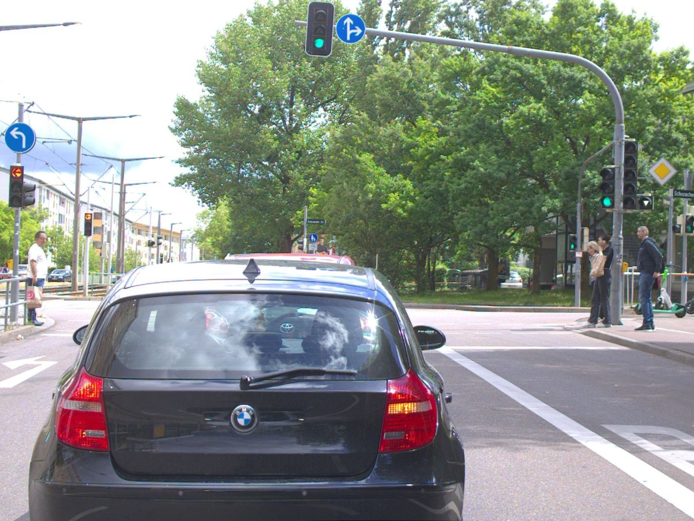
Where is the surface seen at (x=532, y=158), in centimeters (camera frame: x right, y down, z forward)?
(728, -399, 5850)

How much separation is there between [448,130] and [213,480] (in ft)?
203

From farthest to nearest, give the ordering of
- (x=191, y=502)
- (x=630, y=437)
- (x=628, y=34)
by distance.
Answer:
(x=628, y=34) > (x=630, y=437) > (x=191, y=502)

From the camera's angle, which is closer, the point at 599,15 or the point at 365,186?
the point at 599,15

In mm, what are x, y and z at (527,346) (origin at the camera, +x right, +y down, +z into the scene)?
(2869, 1362, 23671)

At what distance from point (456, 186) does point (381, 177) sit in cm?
377

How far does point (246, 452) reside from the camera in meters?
5.28

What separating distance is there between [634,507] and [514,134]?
168ft

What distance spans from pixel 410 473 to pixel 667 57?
54813 millimetres

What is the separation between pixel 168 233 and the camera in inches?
2608

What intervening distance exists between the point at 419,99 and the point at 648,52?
681 inches

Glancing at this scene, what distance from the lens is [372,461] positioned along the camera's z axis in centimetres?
529

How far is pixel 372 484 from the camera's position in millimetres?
5313

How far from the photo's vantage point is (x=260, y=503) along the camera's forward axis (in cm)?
523

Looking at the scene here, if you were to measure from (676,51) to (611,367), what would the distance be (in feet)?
132

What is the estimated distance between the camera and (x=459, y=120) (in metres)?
67.3

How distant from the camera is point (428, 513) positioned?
528 cm

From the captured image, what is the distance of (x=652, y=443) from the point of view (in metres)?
11.9

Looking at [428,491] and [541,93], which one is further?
[541,93]

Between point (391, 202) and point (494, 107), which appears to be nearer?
point (494, 107)

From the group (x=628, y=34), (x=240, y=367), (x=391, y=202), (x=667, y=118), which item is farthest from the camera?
(x=391, y=202)

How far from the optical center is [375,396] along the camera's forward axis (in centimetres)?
540

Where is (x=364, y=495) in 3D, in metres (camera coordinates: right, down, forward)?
(0.06, 0.84, 5.36)
